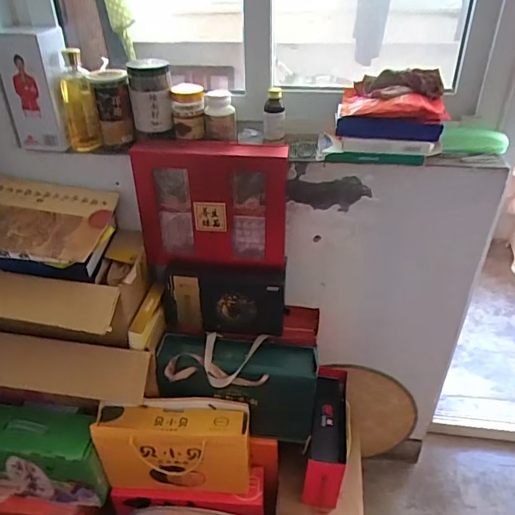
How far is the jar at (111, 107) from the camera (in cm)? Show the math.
Edges: (107, 68), (119, 145)
Physical size: about 16.8 cm
Apparent size = sqrt((119 - 107)^2 + (145 - 68)^2) = 78 px
Focal length: about 470 px
Distance from the camera = focal length * physical size / apparent size = 470 * 16.8 / 78 = 101.2 cm
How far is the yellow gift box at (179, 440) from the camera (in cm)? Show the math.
Edges: (91, 437), (249, 446)
Physical size: about 38.3 cm
Apparent size = sqrt((249 - 91)^2 + (446 - 437)^2) = 158 px
Distance from the camera = focal length * physical size / apparent size = 470 * 38.3 / 158 = 113.9 cm
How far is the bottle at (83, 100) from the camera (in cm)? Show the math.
Edges: (70, 47), (87, 152)
Physical size: about 22.8 cm
Apparent size = sqrt((87 - 70)^2 + (152 - 47)^2) = 106 px
Distance from the camera = focal length * physical size / apparent size = 470 * 22.8 / 106 = 101.1 cm
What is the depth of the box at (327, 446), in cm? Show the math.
Edges: (338, 369), (320, 508)
Physical size: about 37.1 cm
Apparent size = sqrt((338 - 320)^2 + (508 - 369)^2) = 140 px
Distance from the camera = focal length * physical size / apparent size = 470 * 37.1 / 140 = 124.5 cm
